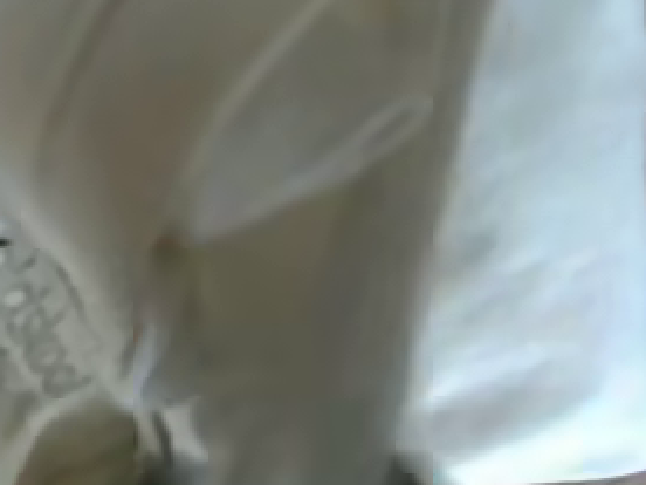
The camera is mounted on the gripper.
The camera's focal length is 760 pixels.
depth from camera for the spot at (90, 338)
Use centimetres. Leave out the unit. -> 15.9
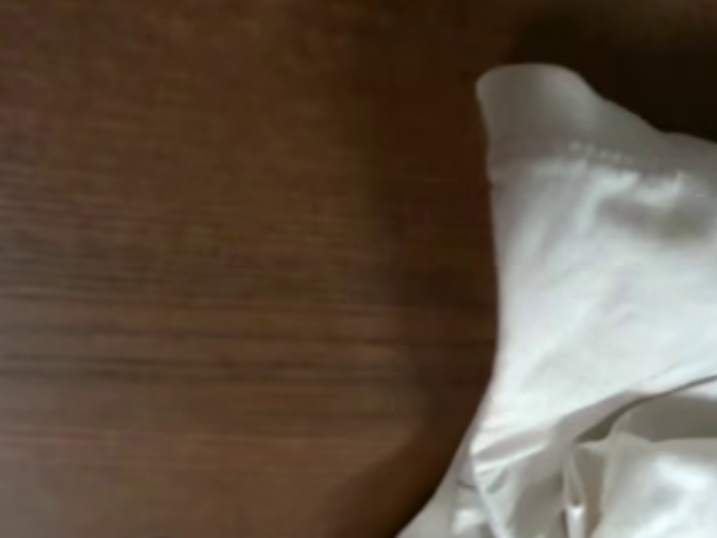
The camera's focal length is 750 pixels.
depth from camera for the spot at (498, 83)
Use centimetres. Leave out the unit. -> 13.5
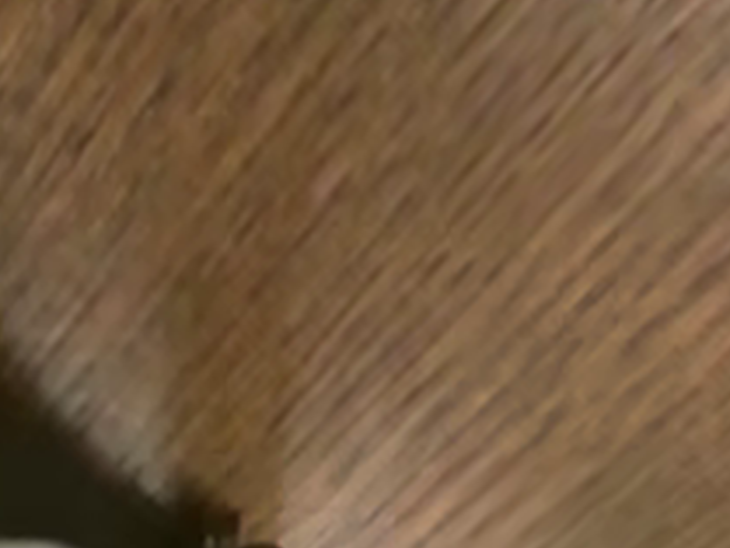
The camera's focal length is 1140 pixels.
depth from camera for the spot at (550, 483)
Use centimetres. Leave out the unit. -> 10.0
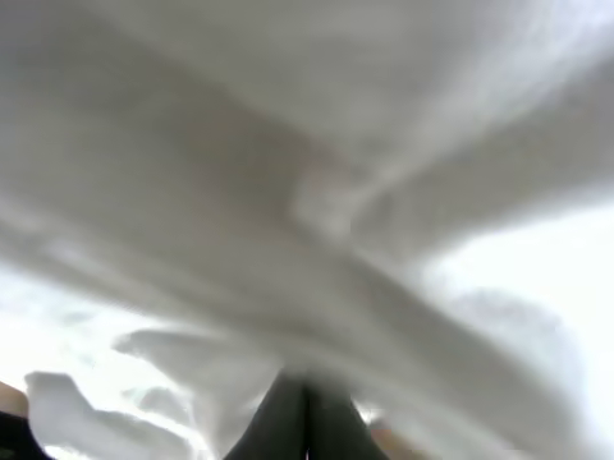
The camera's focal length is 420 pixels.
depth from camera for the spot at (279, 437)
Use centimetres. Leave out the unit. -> 6.0
